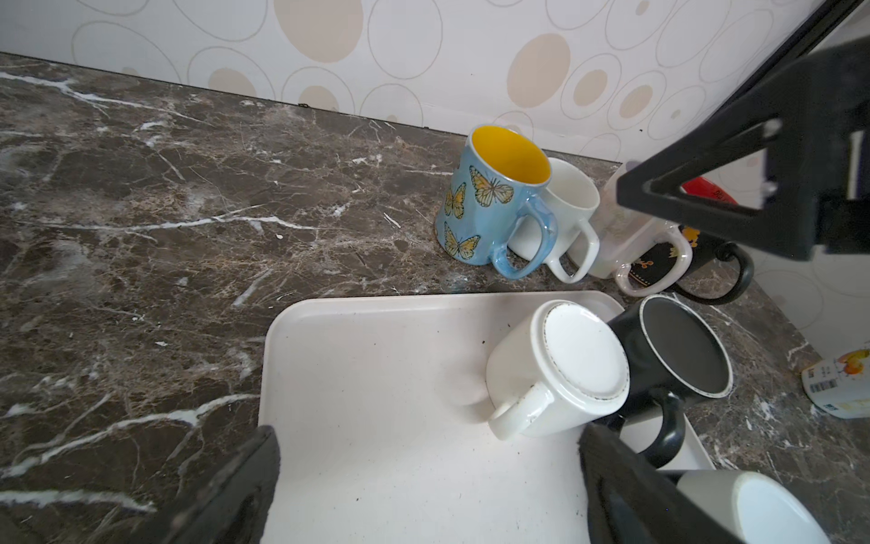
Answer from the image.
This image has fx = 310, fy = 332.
**Question:** If the white ceramic mug at (753, 507) is handed over to where the blue butterfly-print mug at (500, 180) sits, which way does it travel in the image, left or right?
**Answer:** left

**Question:** With equal real widths, which would appear wider in the image: the blue butterfly-print mug at (500, 180) or the white ceramic mug at (753, 507)?
**Answer:** the white ceramic mug

**Question:** Laying a cloth over one half of the frame, right or left, which half leaves the white ceramic mug at (753, 507) covered?
**Answer:** right

